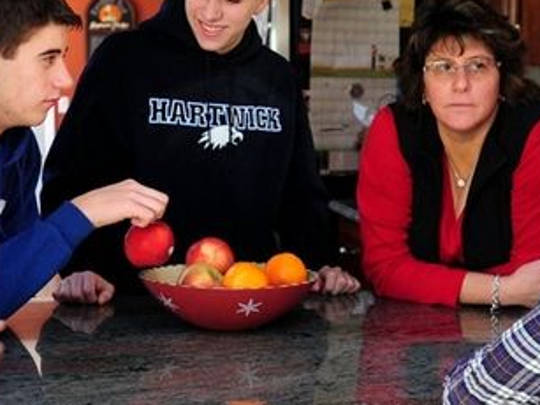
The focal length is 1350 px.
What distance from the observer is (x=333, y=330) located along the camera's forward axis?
211 centimetres

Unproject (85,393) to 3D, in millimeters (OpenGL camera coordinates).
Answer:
(-234, -242, -1689)

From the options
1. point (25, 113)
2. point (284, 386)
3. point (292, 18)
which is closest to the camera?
point (284, 386)

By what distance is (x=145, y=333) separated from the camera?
209cm

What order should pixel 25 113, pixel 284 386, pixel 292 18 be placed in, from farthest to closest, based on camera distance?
1. pixel 292 18
2. pixel 25 113
3. pixel 284 386

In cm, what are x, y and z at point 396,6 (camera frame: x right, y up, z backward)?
(44, 68, -471)

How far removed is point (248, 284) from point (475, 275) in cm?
46

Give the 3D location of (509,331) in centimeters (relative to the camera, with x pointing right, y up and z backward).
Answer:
(27, -15, -152)

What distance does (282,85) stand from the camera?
9.50 feet

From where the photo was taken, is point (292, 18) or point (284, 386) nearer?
point (284, 386)

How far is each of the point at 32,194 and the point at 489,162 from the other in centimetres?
83

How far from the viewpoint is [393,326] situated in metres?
2.14

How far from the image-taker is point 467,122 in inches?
94.3

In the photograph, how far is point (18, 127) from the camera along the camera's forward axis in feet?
7.43

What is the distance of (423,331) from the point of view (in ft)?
6.87

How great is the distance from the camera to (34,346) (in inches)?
78.6

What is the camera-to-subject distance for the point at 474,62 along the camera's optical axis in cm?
238

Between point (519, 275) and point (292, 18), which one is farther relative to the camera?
point (292, 18)

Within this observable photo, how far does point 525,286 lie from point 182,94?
36.4 inches

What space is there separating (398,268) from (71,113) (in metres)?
0.85

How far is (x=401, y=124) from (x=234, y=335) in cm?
64

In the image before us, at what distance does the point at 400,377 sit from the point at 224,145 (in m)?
1.13
